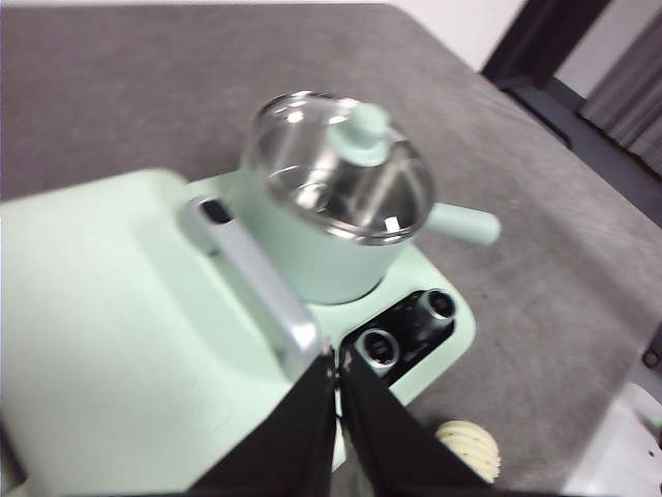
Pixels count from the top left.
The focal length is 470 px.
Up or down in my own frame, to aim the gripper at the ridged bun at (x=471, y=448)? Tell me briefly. Shift down.
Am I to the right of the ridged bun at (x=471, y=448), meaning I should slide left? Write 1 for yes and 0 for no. 0
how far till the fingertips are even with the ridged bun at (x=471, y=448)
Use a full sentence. The along-axis distance from the fingertips to the ridged bun at (x=471, y=448) works out to 0.197 m.
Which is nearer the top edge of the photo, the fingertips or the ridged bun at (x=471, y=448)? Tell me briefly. The fingertips are closer to the top edge than the ridged bun at (x=471, y=448).
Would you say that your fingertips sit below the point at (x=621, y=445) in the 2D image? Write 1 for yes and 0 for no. 0.
